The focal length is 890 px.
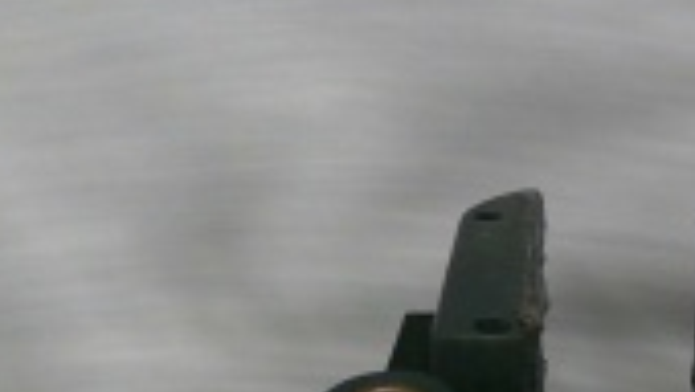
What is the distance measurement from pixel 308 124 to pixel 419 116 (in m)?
0.020

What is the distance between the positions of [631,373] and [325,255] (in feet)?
0.177

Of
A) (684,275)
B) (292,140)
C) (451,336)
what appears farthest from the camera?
(292,140)

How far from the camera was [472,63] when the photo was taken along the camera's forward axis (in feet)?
0.554

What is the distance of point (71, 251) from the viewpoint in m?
0.161

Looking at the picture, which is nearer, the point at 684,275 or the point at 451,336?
the point at 451,336

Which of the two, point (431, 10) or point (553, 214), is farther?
point (431, 10)

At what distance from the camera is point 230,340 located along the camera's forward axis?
146 millimetres

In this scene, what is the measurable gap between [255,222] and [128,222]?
2.1cm

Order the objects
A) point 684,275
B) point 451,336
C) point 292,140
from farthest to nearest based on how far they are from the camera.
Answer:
point 292,140, point 684,275, point 451,336

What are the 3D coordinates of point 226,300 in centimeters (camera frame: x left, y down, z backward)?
(1.8, 1.7, -15.0)

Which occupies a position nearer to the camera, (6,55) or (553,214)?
(553,214)

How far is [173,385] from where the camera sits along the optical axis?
0.143 metres

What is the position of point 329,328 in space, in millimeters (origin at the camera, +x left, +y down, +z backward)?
(2, 21, -144)

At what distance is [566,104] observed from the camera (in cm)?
15.9

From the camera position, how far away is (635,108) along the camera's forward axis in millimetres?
156

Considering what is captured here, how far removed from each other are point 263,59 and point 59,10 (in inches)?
1.76

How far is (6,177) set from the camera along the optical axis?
172mm

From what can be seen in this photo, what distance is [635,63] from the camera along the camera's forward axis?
0.161 m

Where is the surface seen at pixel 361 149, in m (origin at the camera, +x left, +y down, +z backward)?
(-0.003, -0.008, -0.162)

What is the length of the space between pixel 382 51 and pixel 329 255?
0.045 meters

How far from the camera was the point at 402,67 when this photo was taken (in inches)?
6.74
